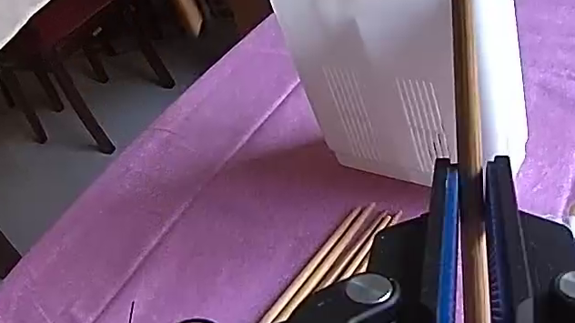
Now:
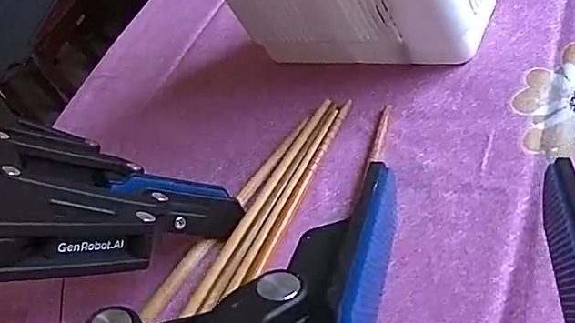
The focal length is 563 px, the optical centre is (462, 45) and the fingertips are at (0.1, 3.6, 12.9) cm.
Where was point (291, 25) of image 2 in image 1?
[365, 146]
